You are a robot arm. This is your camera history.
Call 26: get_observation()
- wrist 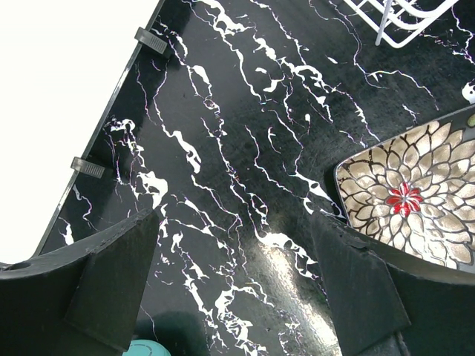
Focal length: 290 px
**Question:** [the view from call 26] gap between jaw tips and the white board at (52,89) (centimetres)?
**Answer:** My estimate: 24.6 centimetres.

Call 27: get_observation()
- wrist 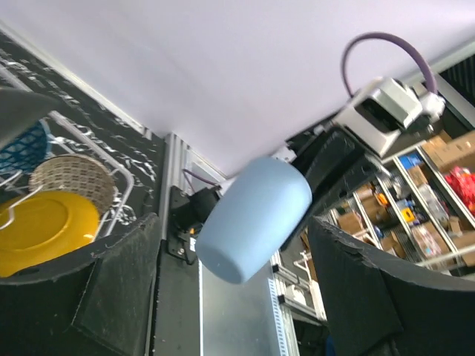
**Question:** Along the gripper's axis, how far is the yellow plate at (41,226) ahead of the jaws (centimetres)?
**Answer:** The yellow plate at (41,226): 10.4 centimetres.

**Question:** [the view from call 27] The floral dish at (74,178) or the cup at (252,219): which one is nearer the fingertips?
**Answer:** The answer is the cup.

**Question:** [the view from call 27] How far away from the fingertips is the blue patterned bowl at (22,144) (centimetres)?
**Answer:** I'd put it at 41.6 centimetres.

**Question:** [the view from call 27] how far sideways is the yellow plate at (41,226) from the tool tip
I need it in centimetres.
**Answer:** Close to 24.4 centimetres left.

